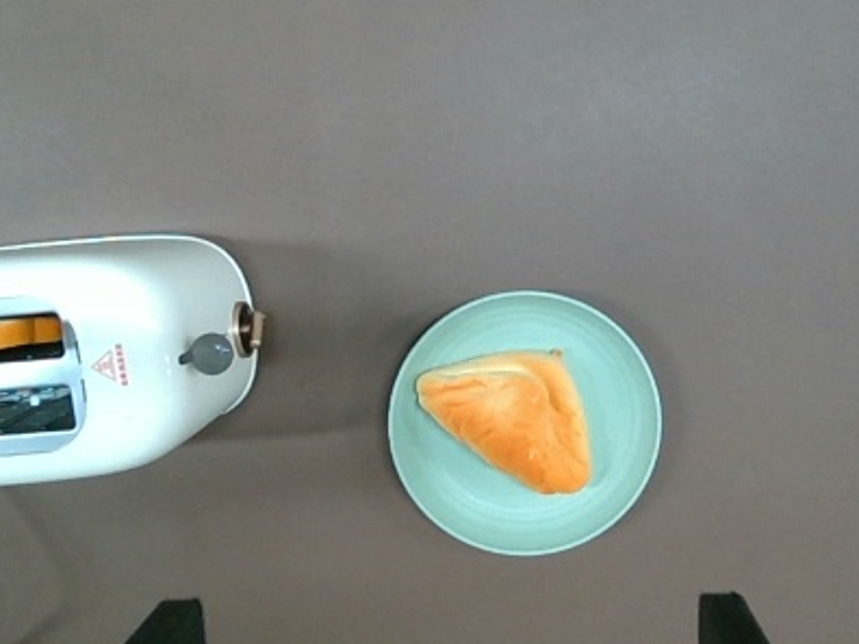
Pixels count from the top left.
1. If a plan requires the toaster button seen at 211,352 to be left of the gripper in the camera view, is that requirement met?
Yes.
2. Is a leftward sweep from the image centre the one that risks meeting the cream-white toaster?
Yes.
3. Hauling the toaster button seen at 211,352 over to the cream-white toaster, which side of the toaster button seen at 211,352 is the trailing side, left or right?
Right.
